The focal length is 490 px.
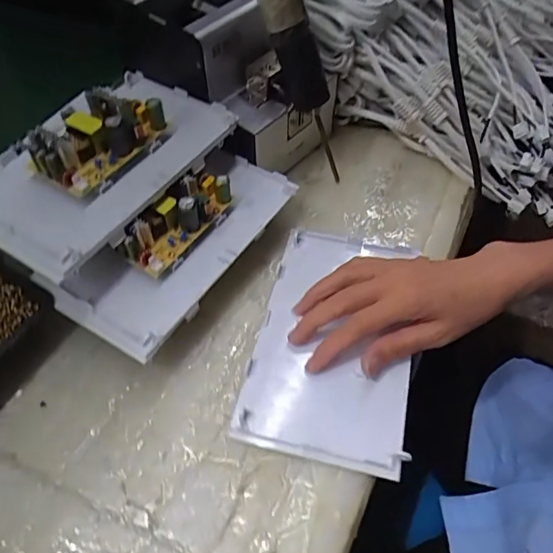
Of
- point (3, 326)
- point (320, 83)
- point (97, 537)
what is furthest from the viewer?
point (320, 83)

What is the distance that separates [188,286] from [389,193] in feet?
0.752

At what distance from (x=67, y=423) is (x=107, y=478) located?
0.175ft

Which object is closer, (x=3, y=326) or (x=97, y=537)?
(x=97, y=537)

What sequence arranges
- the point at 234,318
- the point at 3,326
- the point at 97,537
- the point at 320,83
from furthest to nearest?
1. the point at 320,83
2. the point at 234,318
3. the point at 3,326
4. the point at 97,537

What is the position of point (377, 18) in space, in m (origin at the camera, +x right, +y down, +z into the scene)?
(0.091, -0.232, 0.441)

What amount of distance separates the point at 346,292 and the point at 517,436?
24.6 centimetres

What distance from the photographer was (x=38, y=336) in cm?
36.5

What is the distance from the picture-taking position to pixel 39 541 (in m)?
0.312

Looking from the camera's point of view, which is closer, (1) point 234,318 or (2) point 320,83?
(1) point 234,318

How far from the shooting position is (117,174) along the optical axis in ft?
1.211

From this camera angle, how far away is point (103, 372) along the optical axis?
380 mm

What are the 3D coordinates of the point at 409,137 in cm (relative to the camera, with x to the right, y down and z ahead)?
(13.6, -14.2, 50.4)

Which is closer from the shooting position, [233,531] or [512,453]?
[233,531]

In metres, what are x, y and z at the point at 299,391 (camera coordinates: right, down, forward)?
(0.017, 0.085, 0.366)

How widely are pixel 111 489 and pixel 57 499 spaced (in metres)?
0.036

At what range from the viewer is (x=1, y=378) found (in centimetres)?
35.0

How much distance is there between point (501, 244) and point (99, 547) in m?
0.367

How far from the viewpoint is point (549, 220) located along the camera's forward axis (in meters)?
0.518

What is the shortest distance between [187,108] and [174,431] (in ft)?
0.874

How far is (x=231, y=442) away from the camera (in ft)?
1.128

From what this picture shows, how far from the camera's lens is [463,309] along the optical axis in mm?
357

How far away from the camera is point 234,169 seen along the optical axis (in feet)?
1.450
